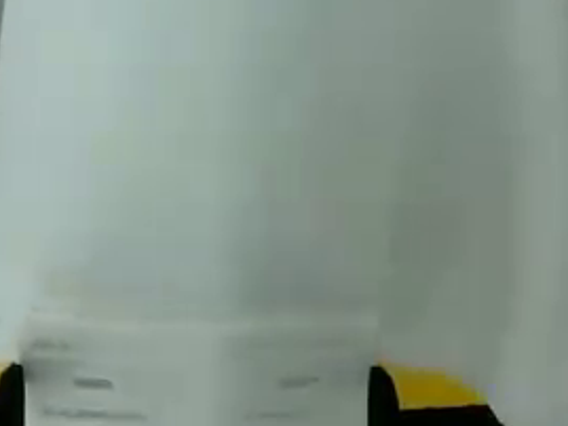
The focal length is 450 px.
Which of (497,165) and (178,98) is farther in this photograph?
(497,165)

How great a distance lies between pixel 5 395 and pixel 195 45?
0.347 feet

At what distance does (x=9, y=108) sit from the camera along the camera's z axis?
0.109 meters

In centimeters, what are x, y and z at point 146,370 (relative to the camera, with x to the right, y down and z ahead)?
(-3.9, 4.8, 12.5)

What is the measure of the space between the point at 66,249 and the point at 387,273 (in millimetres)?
95

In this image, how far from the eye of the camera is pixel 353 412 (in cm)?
13.9

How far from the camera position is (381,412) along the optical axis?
0.090m

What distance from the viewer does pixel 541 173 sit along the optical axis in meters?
0.143

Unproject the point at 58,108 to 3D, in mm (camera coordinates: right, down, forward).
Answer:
(-63, -29, 112)

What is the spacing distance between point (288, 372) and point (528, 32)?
0.143 meters

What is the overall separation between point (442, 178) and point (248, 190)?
6.1cm

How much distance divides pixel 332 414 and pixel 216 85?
0.358 feet

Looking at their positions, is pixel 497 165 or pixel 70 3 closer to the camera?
pixel 70 3

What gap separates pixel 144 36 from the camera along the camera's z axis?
114 mm

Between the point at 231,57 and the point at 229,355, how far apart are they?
0.283ft

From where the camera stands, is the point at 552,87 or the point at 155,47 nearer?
the point at 155,47

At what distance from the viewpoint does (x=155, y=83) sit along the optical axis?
0.116 metres

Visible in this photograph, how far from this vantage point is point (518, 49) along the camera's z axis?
0.449 feet

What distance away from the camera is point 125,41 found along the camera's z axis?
113mm

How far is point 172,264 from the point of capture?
123 mm

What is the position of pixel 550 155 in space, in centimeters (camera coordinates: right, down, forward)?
(9.9, -1.9, 14.3)
